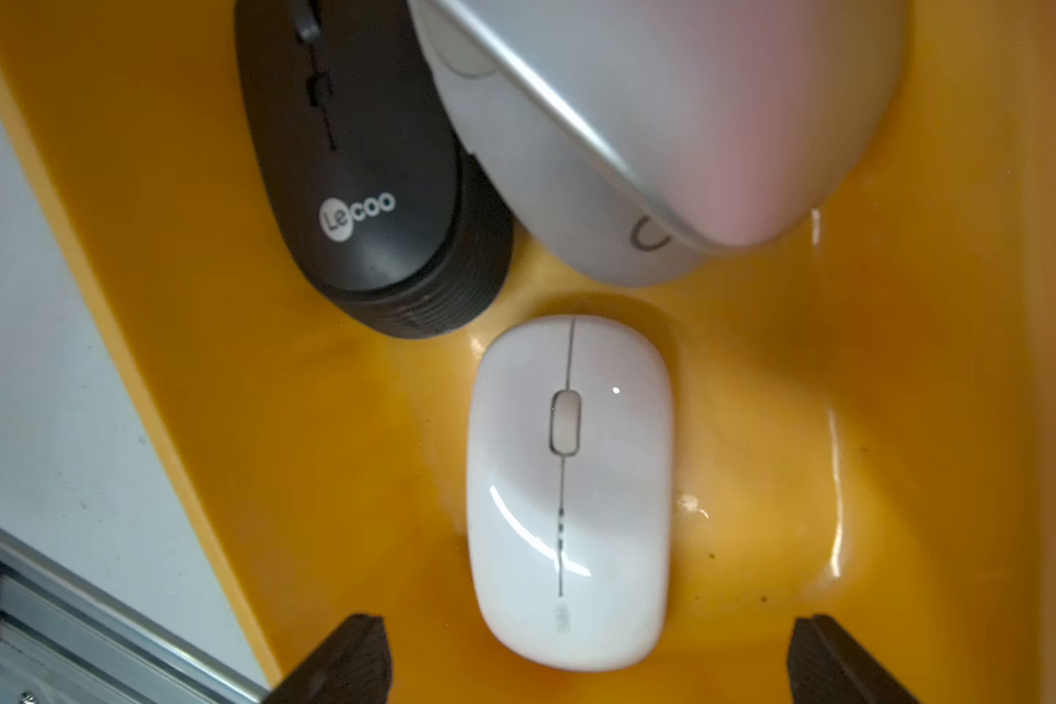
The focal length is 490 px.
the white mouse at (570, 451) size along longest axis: 0.099 meters
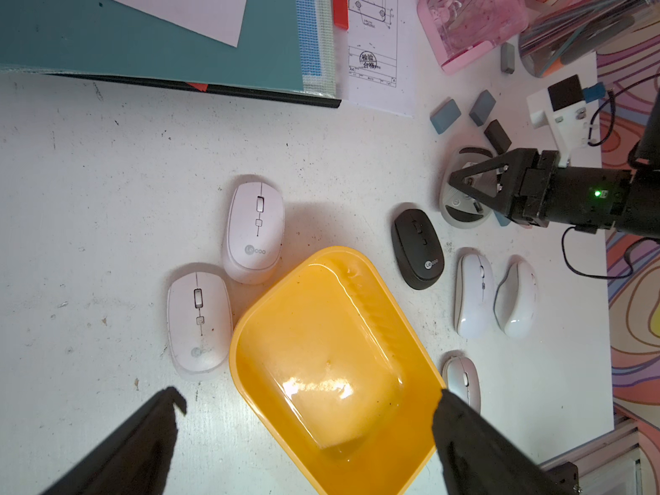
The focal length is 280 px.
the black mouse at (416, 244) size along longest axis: 0.095 meters
